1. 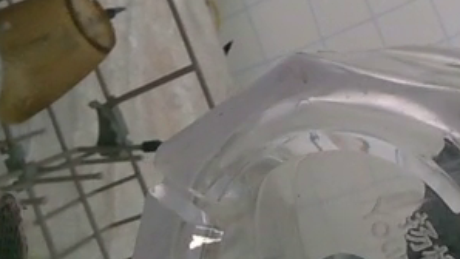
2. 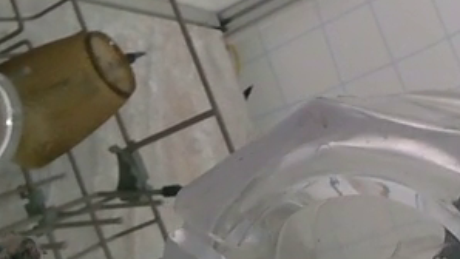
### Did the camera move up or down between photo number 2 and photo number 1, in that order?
down

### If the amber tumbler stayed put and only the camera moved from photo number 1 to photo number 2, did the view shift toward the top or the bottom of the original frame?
the top

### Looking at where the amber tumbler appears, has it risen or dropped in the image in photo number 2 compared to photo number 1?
dropped

